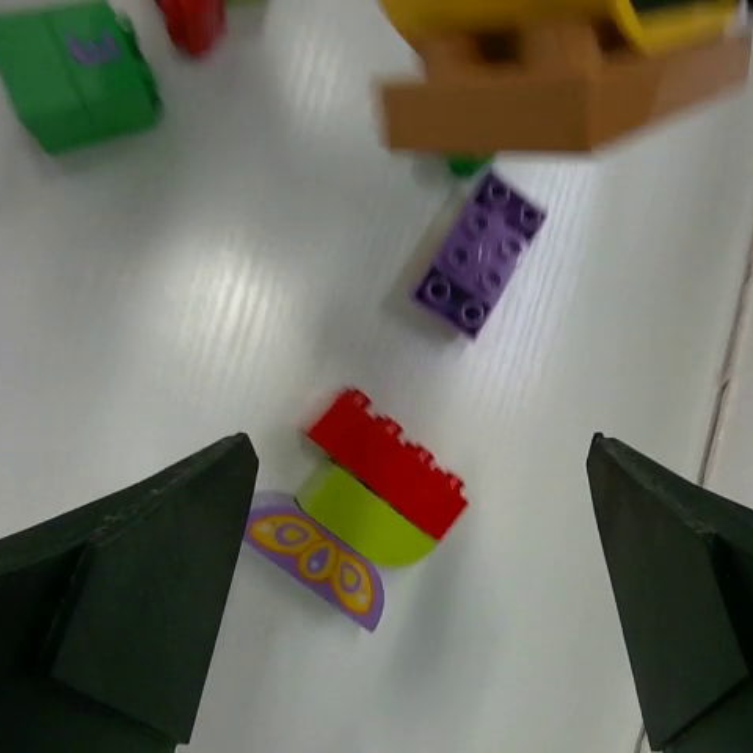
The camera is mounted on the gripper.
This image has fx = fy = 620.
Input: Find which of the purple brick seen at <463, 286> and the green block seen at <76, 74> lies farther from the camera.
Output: purple brick
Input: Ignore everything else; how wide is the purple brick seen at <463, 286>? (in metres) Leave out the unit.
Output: 0.029
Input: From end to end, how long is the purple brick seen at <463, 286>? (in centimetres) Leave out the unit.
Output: 5.9
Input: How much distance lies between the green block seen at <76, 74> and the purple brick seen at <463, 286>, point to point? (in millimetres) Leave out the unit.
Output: 145
